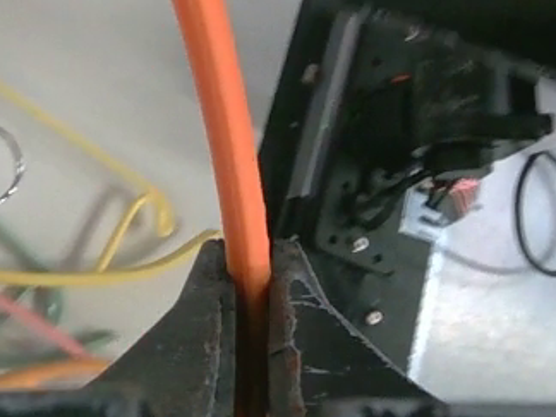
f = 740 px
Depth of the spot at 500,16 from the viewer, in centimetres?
18.2 centimetres.

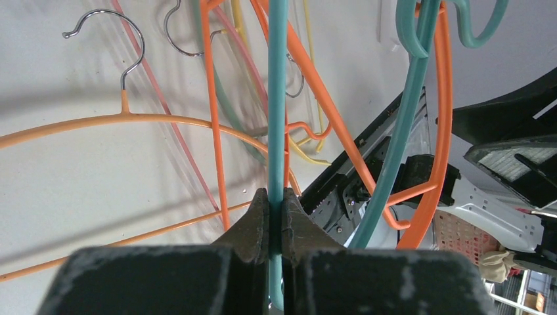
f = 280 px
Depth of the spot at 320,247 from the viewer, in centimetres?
7.8 centimetres.

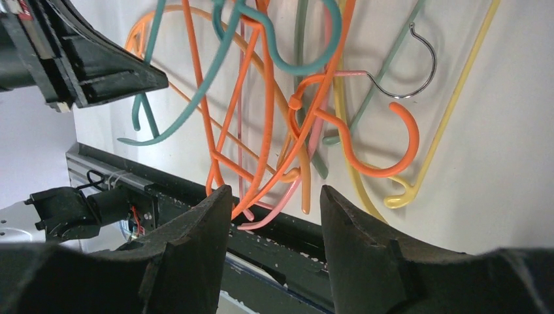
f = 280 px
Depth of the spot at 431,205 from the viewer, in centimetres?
23.9 centimetres.

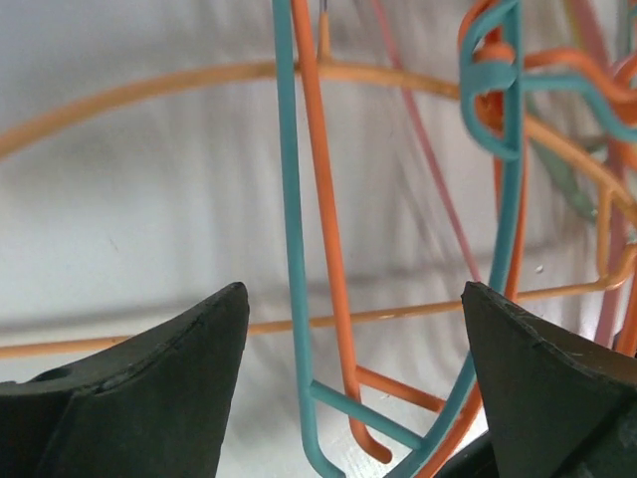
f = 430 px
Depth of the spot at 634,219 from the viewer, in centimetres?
21.8 centimetres.

